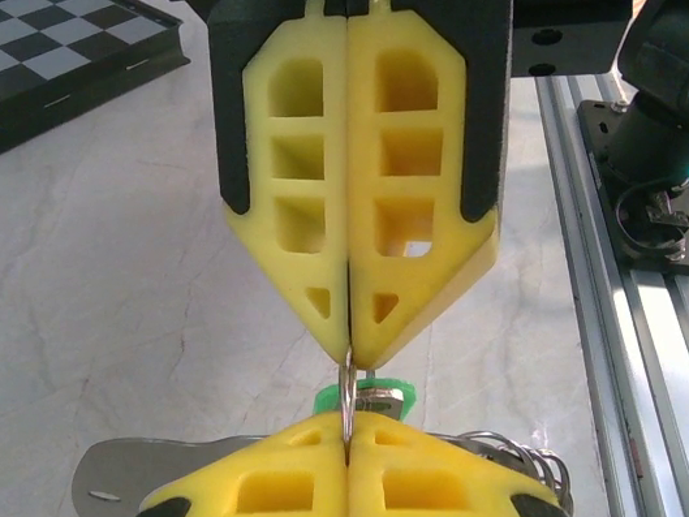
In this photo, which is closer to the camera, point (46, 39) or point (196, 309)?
point (196, 309)

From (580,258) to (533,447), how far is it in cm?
15.0

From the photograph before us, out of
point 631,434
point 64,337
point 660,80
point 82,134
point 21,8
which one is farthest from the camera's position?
point 21,8

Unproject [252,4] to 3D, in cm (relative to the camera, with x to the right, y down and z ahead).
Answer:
(-1.6, -4.4, 8.7)

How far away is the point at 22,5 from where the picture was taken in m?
0.483

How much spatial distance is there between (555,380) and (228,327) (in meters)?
0.193

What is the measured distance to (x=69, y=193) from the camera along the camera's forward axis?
377 millimetres

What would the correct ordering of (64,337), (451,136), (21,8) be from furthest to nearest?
(21,8) → (64,337) → (451,136)

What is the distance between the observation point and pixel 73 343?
297mm

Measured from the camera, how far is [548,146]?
44.2 centimetres

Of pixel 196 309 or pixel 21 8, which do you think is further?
pixel 21 8

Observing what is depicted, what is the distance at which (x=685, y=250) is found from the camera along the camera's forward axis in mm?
351

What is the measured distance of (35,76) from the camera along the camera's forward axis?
406mm

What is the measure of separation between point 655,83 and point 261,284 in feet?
0.940

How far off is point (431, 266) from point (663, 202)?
364 mm

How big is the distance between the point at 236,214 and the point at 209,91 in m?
0.419

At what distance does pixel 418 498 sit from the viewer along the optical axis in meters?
0.074

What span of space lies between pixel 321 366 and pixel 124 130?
27.7 cm

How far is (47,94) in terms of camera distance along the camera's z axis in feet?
1.332

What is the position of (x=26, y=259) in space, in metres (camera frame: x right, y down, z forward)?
(-0.210, 0.001, 0.335)

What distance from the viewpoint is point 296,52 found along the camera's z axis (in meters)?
0.086

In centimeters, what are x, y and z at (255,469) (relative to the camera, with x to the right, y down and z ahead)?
(-1.2, 3.0, 7.2)

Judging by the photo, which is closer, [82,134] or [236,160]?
[236,160]
